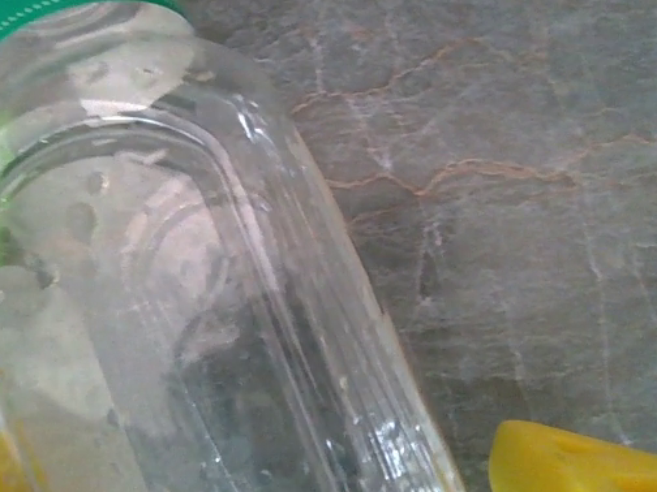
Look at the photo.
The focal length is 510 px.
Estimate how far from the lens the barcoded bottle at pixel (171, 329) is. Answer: 80 mm
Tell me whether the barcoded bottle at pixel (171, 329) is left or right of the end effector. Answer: left
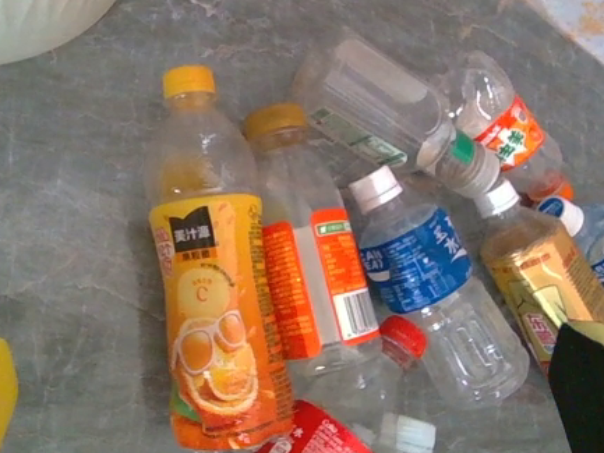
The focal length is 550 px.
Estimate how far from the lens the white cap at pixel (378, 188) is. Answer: 357 mm
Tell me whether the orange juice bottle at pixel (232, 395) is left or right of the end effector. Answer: left
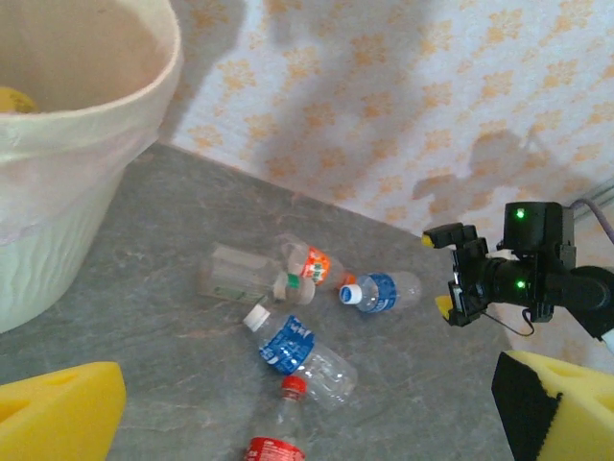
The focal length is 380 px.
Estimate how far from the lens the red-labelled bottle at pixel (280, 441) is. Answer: 385 mm
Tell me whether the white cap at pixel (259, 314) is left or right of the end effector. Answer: left
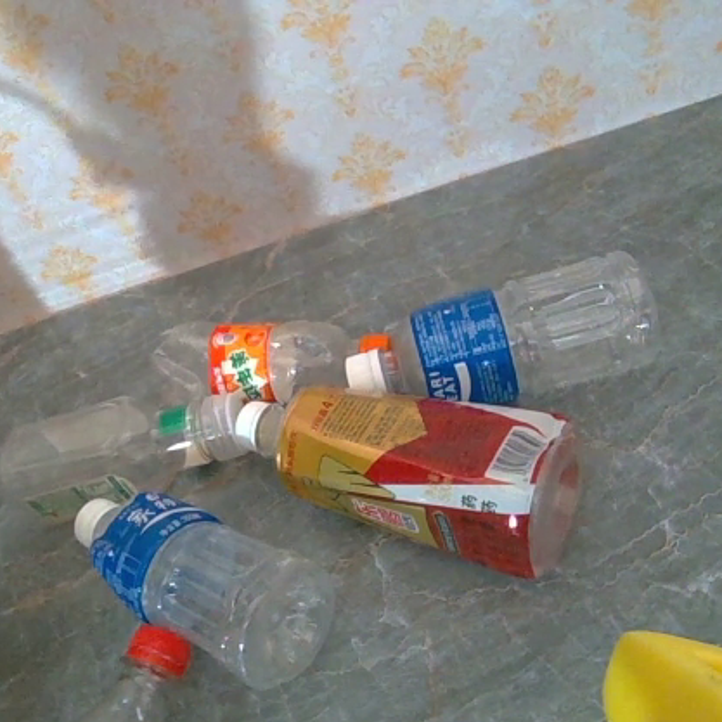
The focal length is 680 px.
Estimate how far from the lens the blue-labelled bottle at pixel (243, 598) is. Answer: 298 mm
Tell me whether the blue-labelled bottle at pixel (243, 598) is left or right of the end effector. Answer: left
